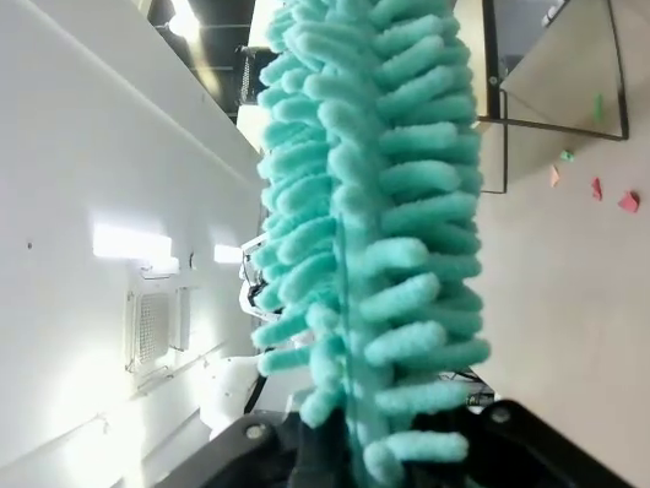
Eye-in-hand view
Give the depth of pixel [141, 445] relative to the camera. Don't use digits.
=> two hundred seventy centimetres
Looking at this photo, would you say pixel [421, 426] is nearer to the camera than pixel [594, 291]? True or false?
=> true
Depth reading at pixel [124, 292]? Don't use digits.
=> two hundred sixty-one centimetres
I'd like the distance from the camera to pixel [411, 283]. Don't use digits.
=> ten centimetres
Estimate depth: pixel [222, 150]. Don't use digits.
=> four hundred four centimetres
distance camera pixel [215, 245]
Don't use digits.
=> four hundred eight centimetres
